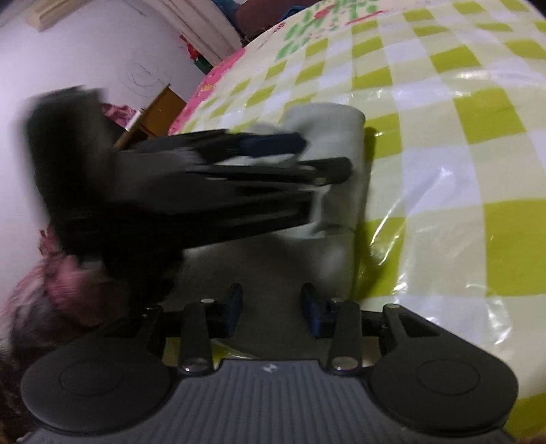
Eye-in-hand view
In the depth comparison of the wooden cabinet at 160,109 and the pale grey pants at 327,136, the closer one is the pale grey pants.
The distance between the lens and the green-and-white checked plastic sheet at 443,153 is 14 cm.
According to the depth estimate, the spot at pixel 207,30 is 160 cm from the camera.
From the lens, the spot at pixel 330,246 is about 15 cm away.
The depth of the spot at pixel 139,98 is 156 cm.
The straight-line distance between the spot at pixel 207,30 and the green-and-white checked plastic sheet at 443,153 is 221 cm.
